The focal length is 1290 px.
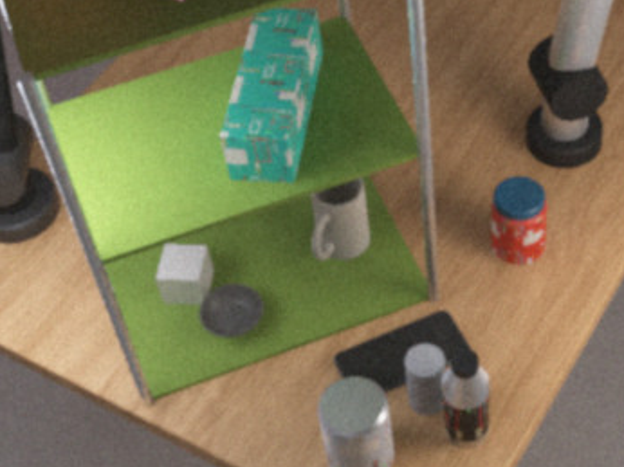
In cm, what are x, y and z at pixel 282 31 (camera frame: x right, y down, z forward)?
(-3.3, -22.1, 140.4)

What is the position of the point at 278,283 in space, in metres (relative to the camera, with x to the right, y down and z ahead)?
(-0.041, 0.062, 1.596)

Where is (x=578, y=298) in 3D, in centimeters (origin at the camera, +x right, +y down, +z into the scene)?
(32.1, 7.9, 154.2)

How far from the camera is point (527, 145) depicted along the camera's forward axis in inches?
66.66

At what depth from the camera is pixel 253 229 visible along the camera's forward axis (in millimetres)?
1656

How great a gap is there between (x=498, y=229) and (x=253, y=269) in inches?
12.21

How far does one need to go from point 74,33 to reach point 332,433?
0.49 metres

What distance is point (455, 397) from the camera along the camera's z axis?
4.454 ft

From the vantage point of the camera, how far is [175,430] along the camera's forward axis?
1.49m

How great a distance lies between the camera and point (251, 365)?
1534mm

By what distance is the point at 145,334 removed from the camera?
157.0cm

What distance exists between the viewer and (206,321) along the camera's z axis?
155.5 centimetres

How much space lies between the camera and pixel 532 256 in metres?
1.57

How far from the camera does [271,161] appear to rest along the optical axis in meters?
1.33

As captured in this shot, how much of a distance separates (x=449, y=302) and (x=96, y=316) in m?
0.43
